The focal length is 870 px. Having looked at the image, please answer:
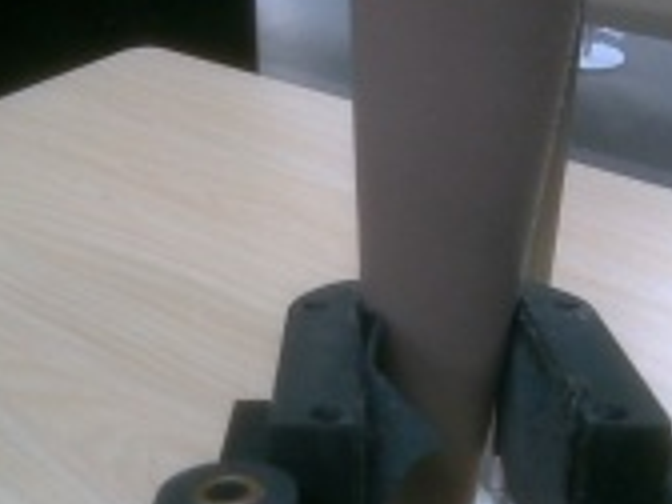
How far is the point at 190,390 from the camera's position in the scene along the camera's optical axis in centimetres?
39.3

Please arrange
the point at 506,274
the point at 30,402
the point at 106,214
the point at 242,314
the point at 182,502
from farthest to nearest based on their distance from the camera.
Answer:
the point at 106,214 > the point at 242,314 > the point at 30,402 > the point at 506,274 > the point at 182,502

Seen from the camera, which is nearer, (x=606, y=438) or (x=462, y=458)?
(x=606, y=438)

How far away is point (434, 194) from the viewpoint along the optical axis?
84 millimetres

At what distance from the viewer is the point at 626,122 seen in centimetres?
216.1

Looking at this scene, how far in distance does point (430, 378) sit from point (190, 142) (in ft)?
1.727

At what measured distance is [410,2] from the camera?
0.241 ft

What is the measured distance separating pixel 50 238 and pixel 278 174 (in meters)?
0.146

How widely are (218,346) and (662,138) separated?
189.5 centimetres

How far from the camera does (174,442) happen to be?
366mm

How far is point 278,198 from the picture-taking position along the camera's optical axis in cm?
53.6

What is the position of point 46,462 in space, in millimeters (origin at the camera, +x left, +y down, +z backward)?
(120, 87, -359)

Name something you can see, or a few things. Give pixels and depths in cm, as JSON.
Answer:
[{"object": "spoon handle", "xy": [470, 118], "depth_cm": 7.8}]

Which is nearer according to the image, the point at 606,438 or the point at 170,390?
the point at 606,438

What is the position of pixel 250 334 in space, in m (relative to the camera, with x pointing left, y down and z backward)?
(0.042, 0.041, -0.427)

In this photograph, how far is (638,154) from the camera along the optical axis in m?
2.026

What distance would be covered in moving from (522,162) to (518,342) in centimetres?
2.3

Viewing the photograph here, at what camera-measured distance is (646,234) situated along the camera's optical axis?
1.629ft
